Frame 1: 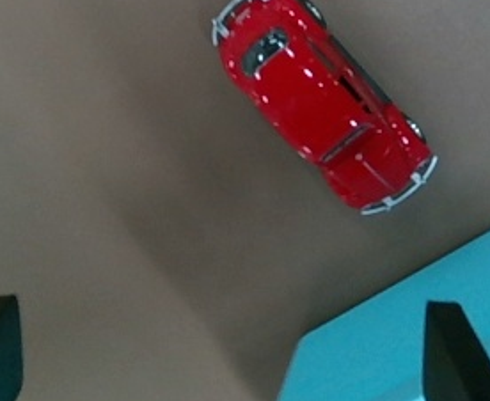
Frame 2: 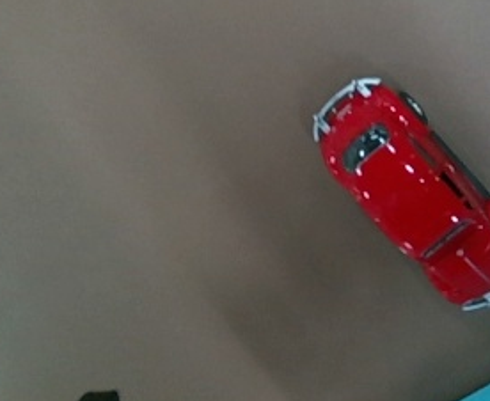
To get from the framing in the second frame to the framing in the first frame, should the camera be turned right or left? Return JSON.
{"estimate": "right"}

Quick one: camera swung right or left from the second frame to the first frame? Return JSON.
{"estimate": "right"}

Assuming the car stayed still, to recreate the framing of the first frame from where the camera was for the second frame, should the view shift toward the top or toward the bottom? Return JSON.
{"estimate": "toward the bottom"}

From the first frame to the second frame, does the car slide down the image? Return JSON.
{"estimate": "yes"}

